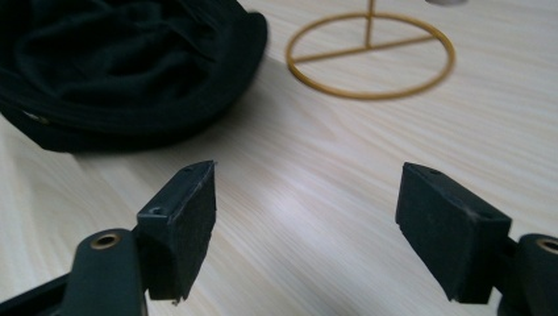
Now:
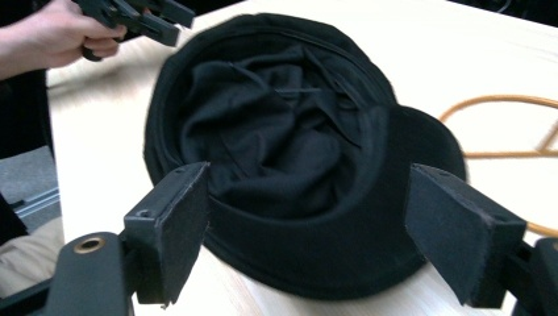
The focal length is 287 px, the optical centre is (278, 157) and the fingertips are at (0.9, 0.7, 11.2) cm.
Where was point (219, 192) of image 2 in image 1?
[58, 94]
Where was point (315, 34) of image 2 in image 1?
out of view
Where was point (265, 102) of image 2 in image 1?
[111, 21]
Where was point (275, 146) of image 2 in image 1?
[127, 64]
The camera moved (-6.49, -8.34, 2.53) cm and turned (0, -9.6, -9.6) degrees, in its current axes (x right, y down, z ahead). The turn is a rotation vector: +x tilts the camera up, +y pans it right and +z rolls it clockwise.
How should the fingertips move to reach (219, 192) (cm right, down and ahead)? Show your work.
In image 1: (58, 94)
Lens distortion: small
With the camera's turn undone = (58, 94) rotated by (0, 9.6, 9.6) degrees = (138, 72)
Shift in y = 72 - 192 = -120 px
Pixels from centre = 72 - 157 = -85 px
Depth = (focal length * move down - pixels from centre * move ahead) / shift = (287 * (-8.34) - (-85) * 2.53) / (-120) = (-2393.58 - (-215.05)) / (-120) = -2178.53 / (-120) = 18.2 cm
Right of the camera = (x - centre x) * depth / focal length = (219 - 278) * 18.2 / 287 = -3.7 cm
Down from the camera = (y - centre y) * depth / focal length = (192 - 157) * 18.2 / 287 = 2.2 cm
From the fingertips = (right, down, depth) - fingertips = (-3.7, 2.2, 18.2) - (0.9, 0.7, 11.2) = (-4.6, 1.5, 7.0) cm
Between the fingers? no
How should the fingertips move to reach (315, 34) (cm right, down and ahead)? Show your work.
In image 1: out of view, so can't triangulate
Estimated depth ≈ 28.3 cm
Right of the camera = (x - centre x) * depth / focal length = (315 - 278) * 28.3 / 287 = 3.6 cm
Down from the camera = (y - centre y) * depth / focal length = (34 - 157) * 28.3 / 287 = -12.1 cm
From the fingertips = (right, down, depth) - fingertips = (3.6, -12.1, 28.3) - (0.9, 0.7, 11.2) = (2.7, -12.8, 17.1) cm
Between the fingers? no
